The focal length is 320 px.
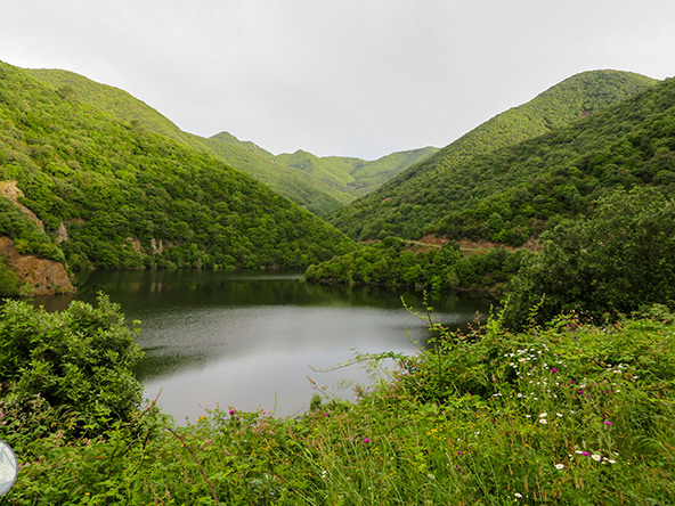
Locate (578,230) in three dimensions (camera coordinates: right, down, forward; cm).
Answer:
(1288, -118, 1756)

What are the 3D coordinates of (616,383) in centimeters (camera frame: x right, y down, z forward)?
(263, 124, 312)

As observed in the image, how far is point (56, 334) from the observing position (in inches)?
347

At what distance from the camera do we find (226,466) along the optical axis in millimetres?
2946

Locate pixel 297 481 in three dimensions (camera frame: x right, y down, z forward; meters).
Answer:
(-0.30, 1.70, 2.34)

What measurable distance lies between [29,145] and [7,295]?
61.4 meters

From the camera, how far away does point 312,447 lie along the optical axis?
2.77 m

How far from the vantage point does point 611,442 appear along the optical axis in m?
2.31

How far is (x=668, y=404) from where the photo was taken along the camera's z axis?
2582 mm

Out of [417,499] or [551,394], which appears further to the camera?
[551,394]

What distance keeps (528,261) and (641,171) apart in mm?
50275

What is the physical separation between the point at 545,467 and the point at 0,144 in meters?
94.7

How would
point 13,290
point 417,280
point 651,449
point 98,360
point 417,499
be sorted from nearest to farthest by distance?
point 417,499 → point 651,449 → point 98,360 → point 13,290 → point 417,280

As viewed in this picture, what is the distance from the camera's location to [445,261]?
56.7 metres

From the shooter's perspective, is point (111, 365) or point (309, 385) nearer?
point (111, 365)

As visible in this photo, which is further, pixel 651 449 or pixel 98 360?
pixel 98 360

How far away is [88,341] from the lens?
942 cm

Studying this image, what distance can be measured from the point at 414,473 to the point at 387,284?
5880cm

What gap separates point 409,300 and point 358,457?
152ft

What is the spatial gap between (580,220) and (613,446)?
63.3ft

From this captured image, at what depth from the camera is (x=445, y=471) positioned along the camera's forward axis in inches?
91.2

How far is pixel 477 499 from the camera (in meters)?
2.02

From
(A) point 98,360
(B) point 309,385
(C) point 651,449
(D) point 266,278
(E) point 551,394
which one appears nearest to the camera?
(C) point 651,449
